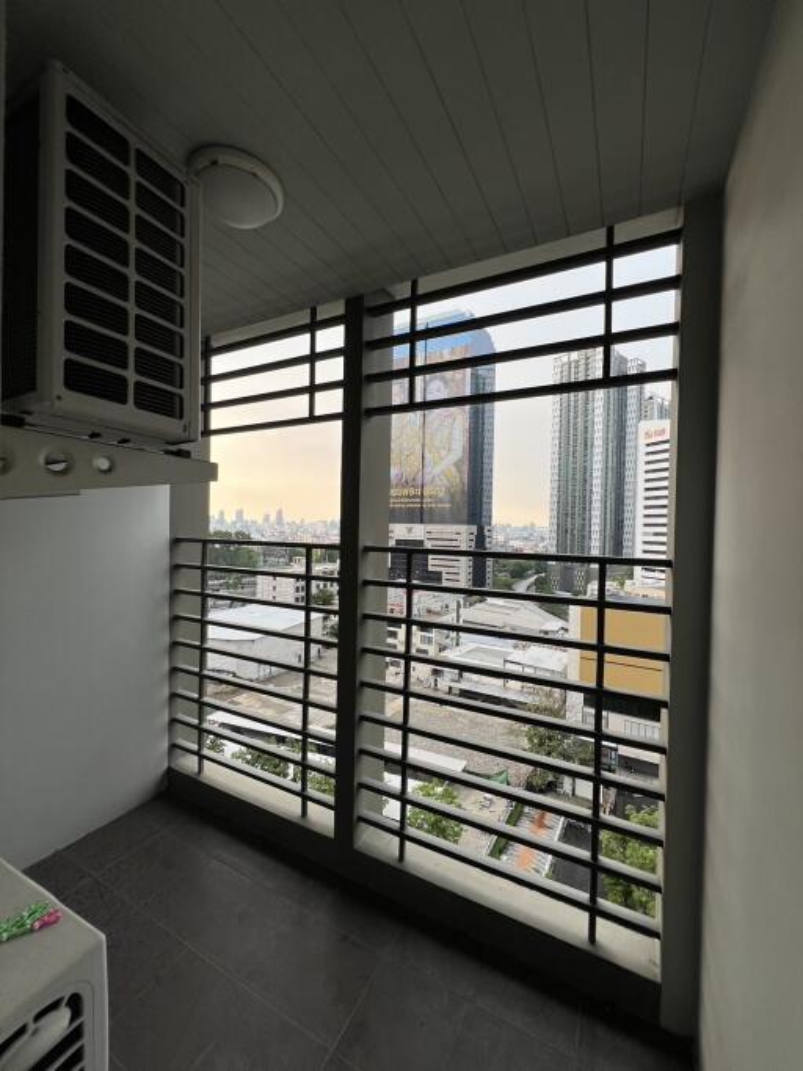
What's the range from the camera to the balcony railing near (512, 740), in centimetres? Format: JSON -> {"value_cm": 201.3}
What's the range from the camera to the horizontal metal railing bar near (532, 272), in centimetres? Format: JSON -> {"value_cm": 191.6}
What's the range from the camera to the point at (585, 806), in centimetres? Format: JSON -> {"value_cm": 185.7}
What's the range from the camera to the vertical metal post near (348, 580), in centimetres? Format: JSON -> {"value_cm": 221.9}
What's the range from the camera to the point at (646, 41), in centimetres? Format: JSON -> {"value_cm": 117.9}
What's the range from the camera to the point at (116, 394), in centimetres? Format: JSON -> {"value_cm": 128.4}
